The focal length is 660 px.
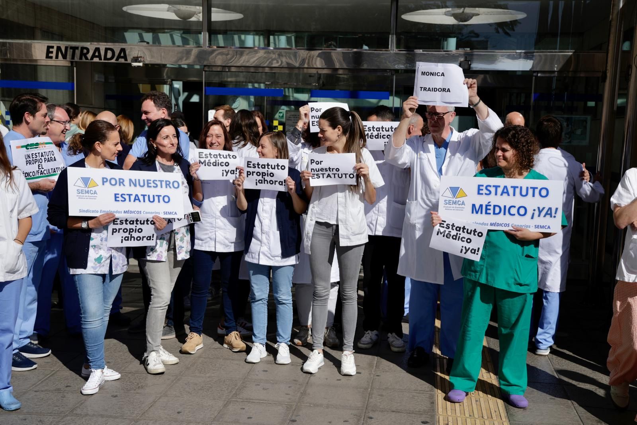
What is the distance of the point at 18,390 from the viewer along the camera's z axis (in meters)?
4.75

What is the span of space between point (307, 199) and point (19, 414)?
253 centimetres

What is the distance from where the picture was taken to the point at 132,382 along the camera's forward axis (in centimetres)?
490

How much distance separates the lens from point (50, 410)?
4.41 meters

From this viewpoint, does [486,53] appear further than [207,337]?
Yes

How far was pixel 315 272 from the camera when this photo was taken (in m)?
5.11

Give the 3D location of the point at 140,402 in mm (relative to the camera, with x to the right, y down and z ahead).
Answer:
(-1218, 1303, 4535)

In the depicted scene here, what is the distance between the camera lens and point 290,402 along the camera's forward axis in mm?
4574

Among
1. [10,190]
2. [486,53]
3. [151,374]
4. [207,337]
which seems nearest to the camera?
[10,190]

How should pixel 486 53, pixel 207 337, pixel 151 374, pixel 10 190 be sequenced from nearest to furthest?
1. pixel 10 190
2. pixel 151 374
3. pixel 207 337
4. pixel 486 53

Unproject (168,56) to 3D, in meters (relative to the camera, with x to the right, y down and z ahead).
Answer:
(-2.07, -2.16, 9.16)

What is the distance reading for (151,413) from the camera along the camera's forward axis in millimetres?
4359

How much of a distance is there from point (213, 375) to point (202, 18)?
5.82 metres

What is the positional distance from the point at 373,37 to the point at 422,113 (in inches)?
59.6

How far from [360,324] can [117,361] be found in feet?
7.44

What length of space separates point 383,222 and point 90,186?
8.05ft

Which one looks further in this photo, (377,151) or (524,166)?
(377,151)

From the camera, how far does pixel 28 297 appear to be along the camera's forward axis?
5453mm

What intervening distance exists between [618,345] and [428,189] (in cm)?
172

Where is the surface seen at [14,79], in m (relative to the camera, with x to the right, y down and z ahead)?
(-4.38, -1.91, 9.52)

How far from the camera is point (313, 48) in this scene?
897 centimetres

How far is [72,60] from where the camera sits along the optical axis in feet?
30.7

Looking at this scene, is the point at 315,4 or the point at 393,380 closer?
the point at 393,380
